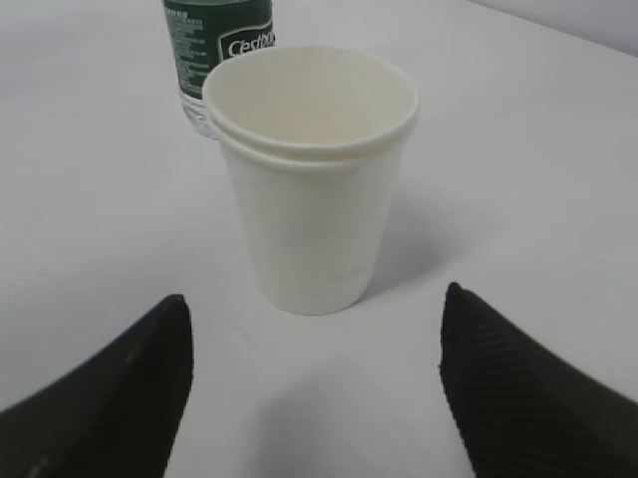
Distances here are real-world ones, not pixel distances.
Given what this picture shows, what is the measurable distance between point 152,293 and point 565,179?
231 millimetres

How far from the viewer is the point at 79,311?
202mm

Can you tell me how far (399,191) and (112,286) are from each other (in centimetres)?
15.1

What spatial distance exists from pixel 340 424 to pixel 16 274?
15.6cm

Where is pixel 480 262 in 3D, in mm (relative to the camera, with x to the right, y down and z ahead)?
(74, 19, 229)

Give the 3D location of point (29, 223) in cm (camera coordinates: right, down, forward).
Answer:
(-14.3, 0.1, 24.2)

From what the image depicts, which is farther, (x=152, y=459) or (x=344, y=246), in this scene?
(x=344, y=246)

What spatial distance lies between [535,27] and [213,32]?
0.34m

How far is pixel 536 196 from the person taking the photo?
27.0 centimetres

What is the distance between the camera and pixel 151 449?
0.284 feet

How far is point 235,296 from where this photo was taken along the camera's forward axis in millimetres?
211

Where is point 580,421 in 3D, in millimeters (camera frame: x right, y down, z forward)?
(35, 27, 67)

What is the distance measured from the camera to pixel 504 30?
1.487 ft

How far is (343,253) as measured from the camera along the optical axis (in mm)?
180

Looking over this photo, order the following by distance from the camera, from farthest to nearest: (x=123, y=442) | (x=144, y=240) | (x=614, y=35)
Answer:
1. (x=614, y=35)
2. (x=144, y=240)
3. (x=123, y=442)

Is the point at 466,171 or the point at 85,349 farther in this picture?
the point at 466,171

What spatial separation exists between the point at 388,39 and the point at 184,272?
31.2 centimetres

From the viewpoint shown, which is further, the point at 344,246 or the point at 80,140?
the point at 80,140

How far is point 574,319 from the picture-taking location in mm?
204

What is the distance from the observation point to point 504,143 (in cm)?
31.2

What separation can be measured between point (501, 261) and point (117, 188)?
0.658 feet

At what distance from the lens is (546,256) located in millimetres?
233

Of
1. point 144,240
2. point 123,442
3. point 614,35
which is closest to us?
point 123,442
